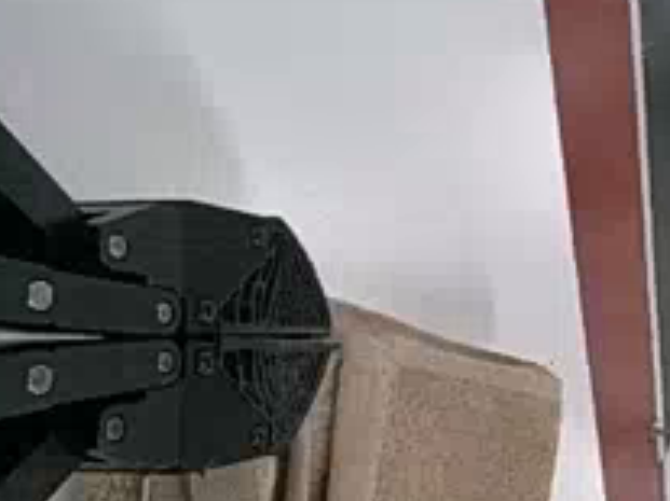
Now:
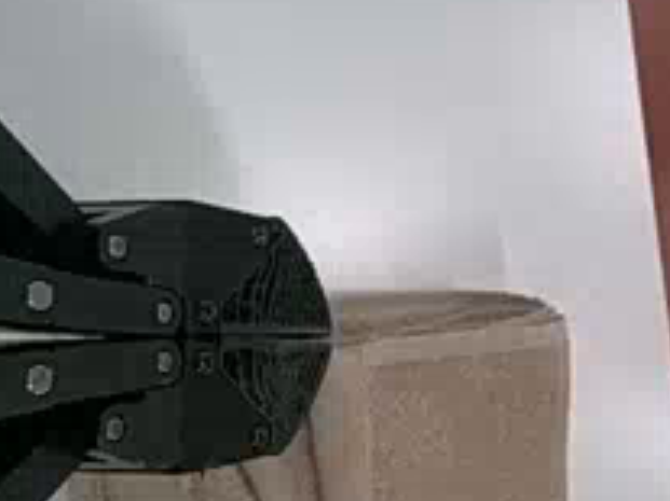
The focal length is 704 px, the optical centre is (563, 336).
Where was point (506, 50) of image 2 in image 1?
[432, 239]
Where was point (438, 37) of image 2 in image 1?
[353, 243]
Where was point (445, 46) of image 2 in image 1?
[361, 252]
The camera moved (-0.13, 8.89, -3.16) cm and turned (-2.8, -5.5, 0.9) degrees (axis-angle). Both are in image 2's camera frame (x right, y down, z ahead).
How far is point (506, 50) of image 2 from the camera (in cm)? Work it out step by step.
Match in image 1: (432, 239)
Lens distortion: small
With the camera's turn undone = (432, 239) rotated by (2.8, 5.5, -0.9) degrees = (498, 207)
Shift in y = 207 - 50 = 157 px
Pixels from centre = 207 - 336 = -129 px
Depth = (focal length × move down - pixels from centre × move ahead) / shift = (704 × 8.89 - (-129) × (-3.16)) / 157 = (6258.56 - 407.64) / 157 = 5850.92 / 157 = 37.3 cm
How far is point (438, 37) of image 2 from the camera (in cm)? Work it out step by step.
Match in image 1: (353, 243)
Lens distortion: small
With the camera's turn undone = (353, 243) rotated by (2.8, 5.5, -0.9) degrees = (422, 213)
Shift in y = 213 - 37 = 176 px
Pixels from centre = 213 - 336 = -123 px
Depth = (focal length × move down - pixels from centre × move ahead) / shift = (704 × 8.89 - (-123) × (-3.16)) / 176 = (6258.56 - 388.68) / 176 = 5869.88 / 176 = 33.4 cm
